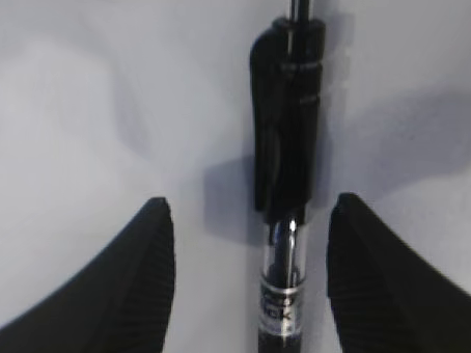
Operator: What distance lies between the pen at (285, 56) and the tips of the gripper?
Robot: 0.040 meters
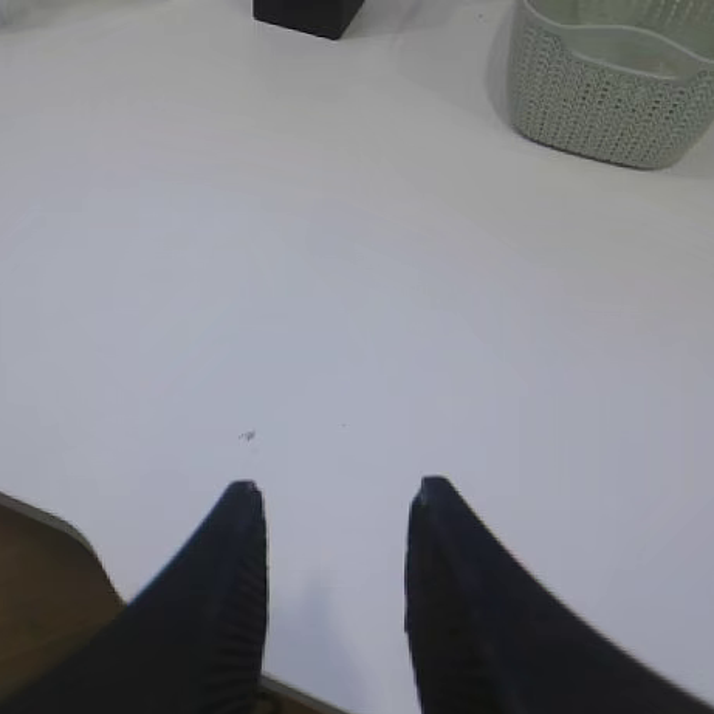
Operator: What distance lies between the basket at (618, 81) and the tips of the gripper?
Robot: 0.427 meters
